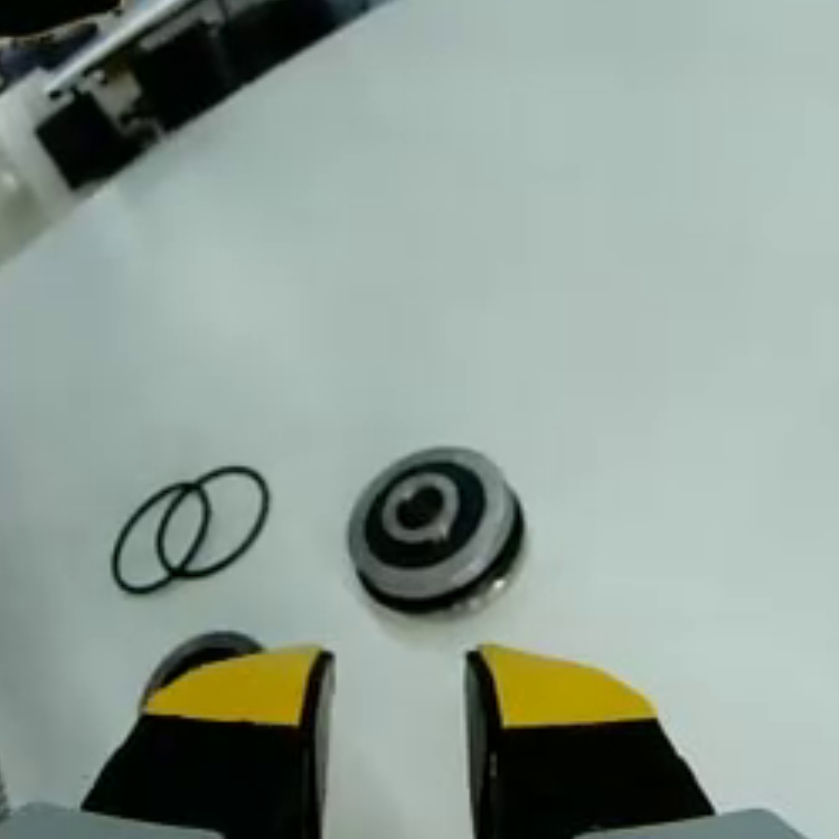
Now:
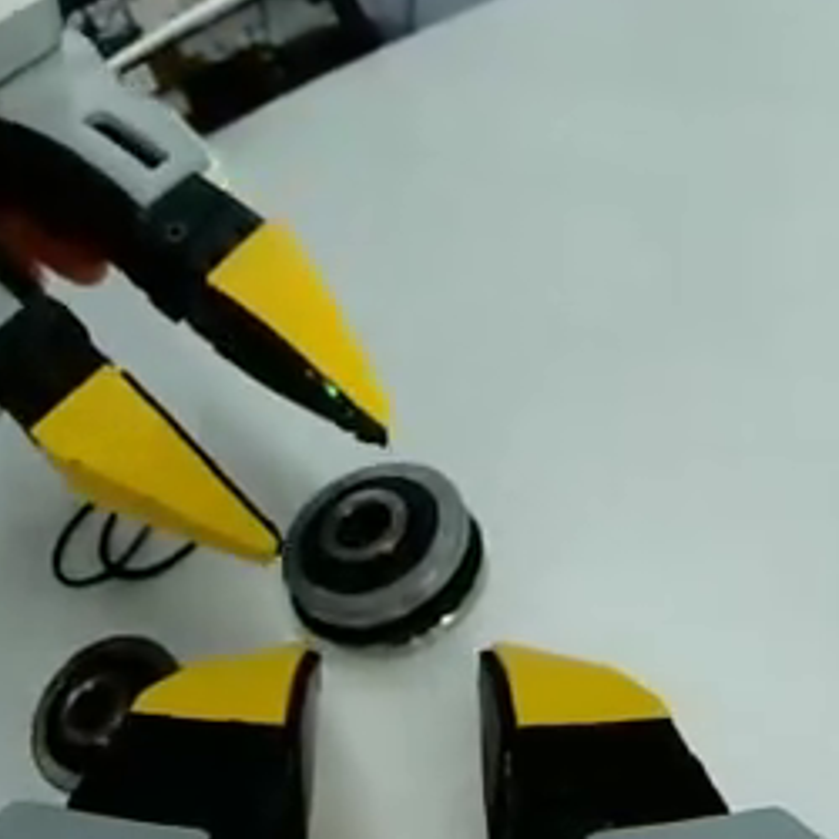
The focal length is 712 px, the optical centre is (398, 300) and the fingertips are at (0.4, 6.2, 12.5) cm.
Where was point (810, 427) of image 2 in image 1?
[798, 389]
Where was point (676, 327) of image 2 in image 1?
[669, 300]
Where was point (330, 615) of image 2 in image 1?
[395, 588]
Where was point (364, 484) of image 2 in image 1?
[416, 470]
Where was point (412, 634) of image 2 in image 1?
[472, 600]
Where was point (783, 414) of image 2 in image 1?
[773, 378]
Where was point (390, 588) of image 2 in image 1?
[448, 562]
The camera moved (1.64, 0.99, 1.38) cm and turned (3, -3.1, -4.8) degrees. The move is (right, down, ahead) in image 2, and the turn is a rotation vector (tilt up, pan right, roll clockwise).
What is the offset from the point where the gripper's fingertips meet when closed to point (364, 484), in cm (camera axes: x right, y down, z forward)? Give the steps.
Same point in image 1: (416, 470)
Lens distortion: small
With the camera's turn undone = (416, 470) rotated by (-3, 3.1, 4.8) degrees = (439, 513)
Parallax in x = 439 − 364 = 75 px
Pixels from centre = 439 − 398 = 41 px
Depth = (focal length × move right − pixels from centre × move ahead) ÷ parallax = (712 × 1.64 − 41 × 1.38) ÷ 75 = (1167.68 − 56.58) ÷ 75 = 1111.1 ÷ 75 = 14.8 cm
Right of the camera = (x − centre x) × depth ÷ focal length = (364 − 398) × 14.8 ÷ 712 = -0.7 cm
Down from the camera = (y − centre y) × depth ÷ focal length = (484 − 300) × 14.8 ÷ 712 = 3.8 cm
From the fingertips = (right, down, depth) − fingertips = (-0.7, 3.8, 14.8) − (0.4, 6.2, 12.5) = (-1.1, -2.4, 2.3) cm
Would closing now pinch that exact spot? no
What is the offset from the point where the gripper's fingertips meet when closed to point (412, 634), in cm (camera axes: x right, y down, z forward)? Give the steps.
Same point in image 1: (472, 600)
Lens distortion: significant, but it mostly cancels in the depth
With the camera's turn undone = (472, 600) rotated by (-3, 3.1, 4.8) degrees = (486, 654)
Parallax in x = 486 − 412 = 74 px
Pixels from centre = 486 − 398 = 88 px
Depth = (focal length × move right − pixels from centre × move ahead) ÷ parallax = (712 × 1.64 − 88 × 1.38) ÷ 74 = (1167.68 − 121.44) ÷ 74 = 1046.24 ÷ 74 = 14.1 cm
Right of the camera ≈ 0.3 cm
Down from the camera ≈ 7.1 cm
From the fingertips = (right, down, depth) − fingertips = (0.3, 7.1, 14.1) − (0.4, 6.2, 12.5) = (-0.1, 0.9, 1.6) cm
Would closing now pinch that exact spot? no
